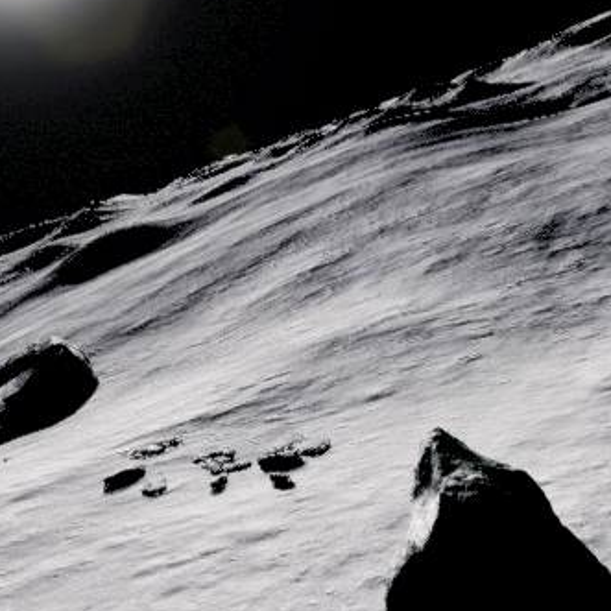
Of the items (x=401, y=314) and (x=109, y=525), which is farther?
(x=401, y=314)

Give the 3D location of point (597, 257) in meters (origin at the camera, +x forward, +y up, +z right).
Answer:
(35.06, 3.02, 17.04)

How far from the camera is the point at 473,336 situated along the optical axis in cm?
2695

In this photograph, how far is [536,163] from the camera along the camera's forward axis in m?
66.5

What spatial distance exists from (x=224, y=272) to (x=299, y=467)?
62.6 metres

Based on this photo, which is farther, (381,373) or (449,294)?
(449,294)

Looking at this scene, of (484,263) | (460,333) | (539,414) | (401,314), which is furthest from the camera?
(484,263)

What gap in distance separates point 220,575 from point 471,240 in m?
39.1

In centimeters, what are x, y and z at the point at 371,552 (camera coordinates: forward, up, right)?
(1163, -435, 118)

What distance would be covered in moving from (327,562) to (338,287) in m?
38.4

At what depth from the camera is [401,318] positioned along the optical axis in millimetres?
33145

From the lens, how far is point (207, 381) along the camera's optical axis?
3408cm

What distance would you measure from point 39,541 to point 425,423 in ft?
36.6

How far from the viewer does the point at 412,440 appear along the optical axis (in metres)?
17.8

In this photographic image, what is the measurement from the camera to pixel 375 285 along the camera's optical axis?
45.2m

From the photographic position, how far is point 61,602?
41.5 feet

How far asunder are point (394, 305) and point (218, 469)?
67.2ft

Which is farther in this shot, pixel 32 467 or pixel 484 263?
pixel 484 263

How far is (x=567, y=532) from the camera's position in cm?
865

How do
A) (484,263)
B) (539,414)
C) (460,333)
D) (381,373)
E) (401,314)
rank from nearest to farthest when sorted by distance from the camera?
(539,414) < (381,373) < (460,333) < (401,314) < (484,263)

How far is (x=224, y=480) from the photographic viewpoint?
17.7 m

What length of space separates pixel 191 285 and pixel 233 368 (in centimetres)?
4649

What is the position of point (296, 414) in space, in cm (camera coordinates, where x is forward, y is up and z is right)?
(2358, -396, -39)
